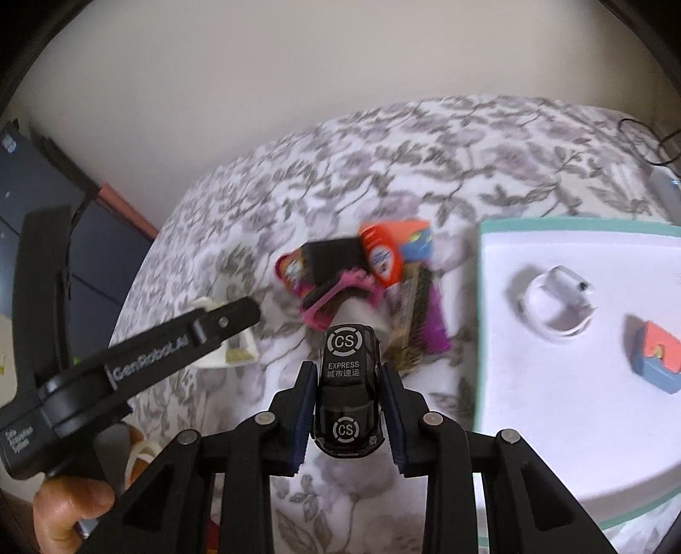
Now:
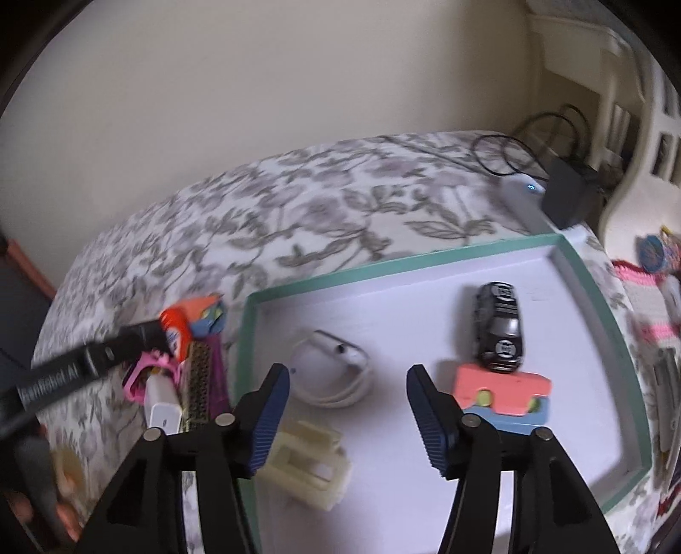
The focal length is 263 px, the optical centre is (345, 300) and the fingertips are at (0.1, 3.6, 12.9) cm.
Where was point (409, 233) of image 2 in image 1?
[593, 197]
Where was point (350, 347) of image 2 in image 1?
[588, 286]
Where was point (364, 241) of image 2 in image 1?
[559, 195]
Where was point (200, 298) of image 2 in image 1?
[400, 221]
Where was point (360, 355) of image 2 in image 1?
[595, 293]
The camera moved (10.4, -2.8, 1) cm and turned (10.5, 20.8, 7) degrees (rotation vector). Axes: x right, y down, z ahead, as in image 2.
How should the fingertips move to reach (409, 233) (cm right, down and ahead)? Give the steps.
Match in image 1: (593, 197)
Lens distortion: too large to triangulate
Estimated depth ≈ 24.6 cm
Right of the camera ≈ 6.3 cm
Down from the camera ≈ -6.6 cm
Offset = (right, down, depth) - fingertips = (6.3, -6.6, 24.6) - (0.1, 3.6, 12.9) = (6.2, -10.2, 11.7) cm
Is that point where the fingertips would close? no
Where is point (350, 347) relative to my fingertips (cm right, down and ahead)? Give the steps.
Match in image 1: (588, 286)
Lens distortion: too large to triangulate
Estimated depth ≈ 15.5 cm
Right of the camera = (x - centre x) × depth / focal length = (350 - 345) × 15.5 / 263 = 0.3 cm
Down from the camera = (y - centre y) × depth / focal length = (347 - 300) × 15.5 / 263 = 2.8 cm
Offset = (right, down, depth) - fingertips = (0.3, 2.8, 15.5) - (0.1, 3.6, 12.9) = (0.2, -0.8, 2.6) cm
Is that point where the fingertips would close? no
